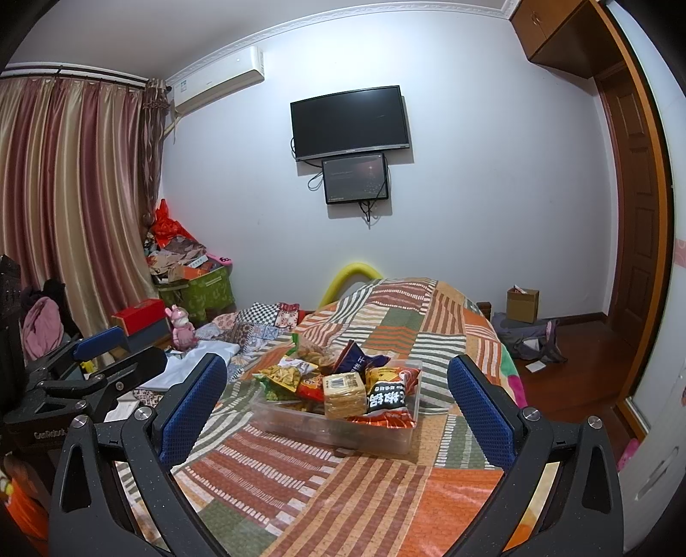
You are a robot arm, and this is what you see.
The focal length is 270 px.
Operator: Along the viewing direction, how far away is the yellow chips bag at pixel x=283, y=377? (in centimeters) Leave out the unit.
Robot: 38.1
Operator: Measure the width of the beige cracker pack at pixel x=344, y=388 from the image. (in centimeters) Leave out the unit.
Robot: 5.4
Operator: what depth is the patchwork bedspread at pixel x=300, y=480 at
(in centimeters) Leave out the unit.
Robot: 28.1
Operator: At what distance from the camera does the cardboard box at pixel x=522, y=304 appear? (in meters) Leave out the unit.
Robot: 1.256
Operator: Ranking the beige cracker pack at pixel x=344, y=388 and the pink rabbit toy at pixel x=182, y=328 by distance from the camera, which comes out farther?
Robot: pink rabbit toy
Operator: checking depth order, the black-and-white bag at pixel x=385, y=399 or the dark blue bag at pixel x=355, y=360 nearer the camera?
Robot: black-and-white bag
